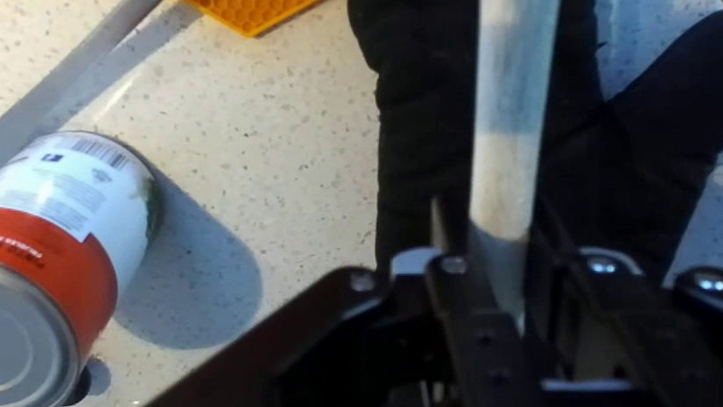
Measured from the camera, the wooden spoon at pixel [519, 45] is 120 mm away.
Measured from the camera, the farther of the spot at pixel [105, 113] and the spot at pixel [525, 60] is the spot at pixel [105, 113].
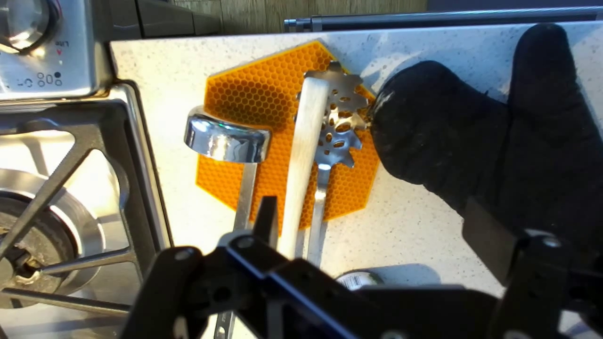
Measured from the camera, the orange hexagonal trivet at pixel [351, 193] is 340 mm away.
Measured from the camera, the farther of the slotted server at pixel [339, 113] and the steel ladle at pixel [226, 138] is the slotted server.
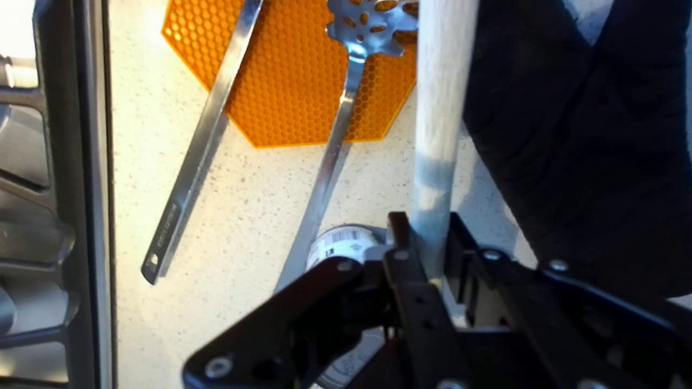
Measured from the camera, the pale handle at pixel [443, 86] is 120 mm away.
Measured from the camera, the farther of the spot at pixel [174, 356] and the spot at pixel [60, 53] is the spot at pixel [174, 356].
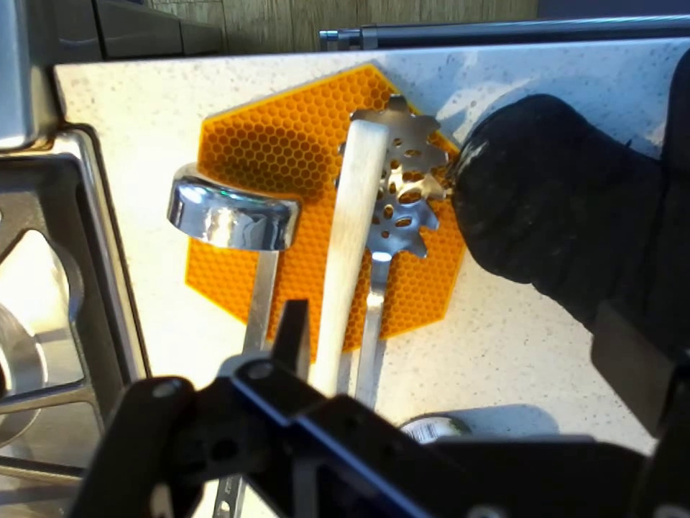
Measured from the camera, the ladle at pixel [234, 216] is 239 mm away.
